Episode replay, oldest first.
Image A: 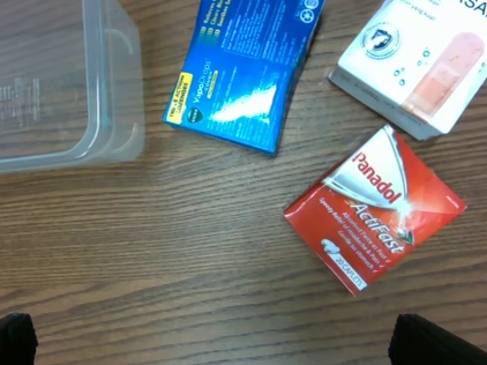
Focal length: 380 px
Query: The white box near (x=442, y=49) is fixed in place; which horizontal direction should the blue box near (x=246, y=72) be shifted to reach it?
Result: right
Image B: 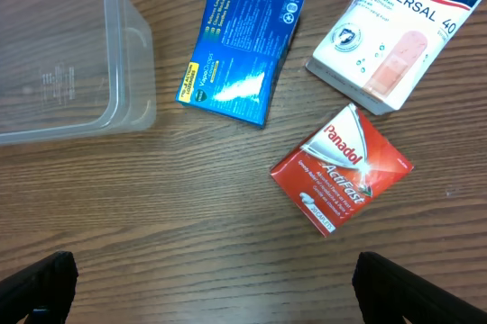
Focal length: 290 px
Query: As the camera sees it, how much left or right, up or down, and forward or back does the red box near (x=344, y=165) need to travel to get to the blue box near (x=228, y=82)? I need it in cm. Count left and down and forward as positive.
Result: (9.2, -7.0, 1.4)
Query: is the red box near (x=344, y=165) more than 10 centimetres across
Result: no
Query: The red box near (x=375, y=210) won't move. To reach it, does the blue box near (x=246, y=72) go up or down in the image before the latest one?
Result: down
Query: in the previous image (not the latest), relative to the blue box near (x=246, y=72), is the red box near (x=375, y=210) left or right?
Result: right
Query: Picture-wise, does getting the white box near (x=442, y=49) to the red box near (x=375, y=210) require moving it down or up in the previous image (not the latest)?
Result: down
